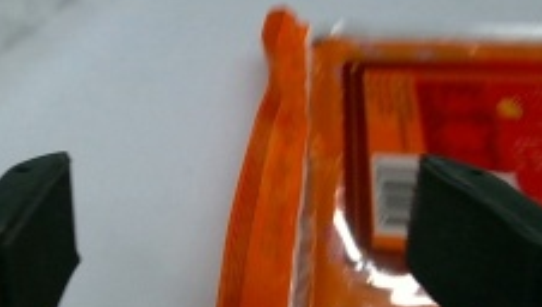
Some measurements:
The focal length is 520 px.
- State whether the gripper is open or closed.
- The gripper is open.
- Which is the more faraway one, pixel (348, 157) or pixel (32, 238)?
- Pixel (348, 157)
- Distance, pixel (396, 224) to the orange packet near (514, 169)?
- 4.6 cm
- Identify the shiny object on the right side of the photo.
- It is a sealed plastic packet with a printed label.
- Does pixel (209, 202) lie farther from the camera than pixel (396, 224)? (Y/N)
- Y
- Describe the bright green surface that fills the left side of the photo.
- The surface on the left is not bright green; it is a plain pale grey.
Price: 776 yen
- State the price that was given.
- The price given is 776 yen.
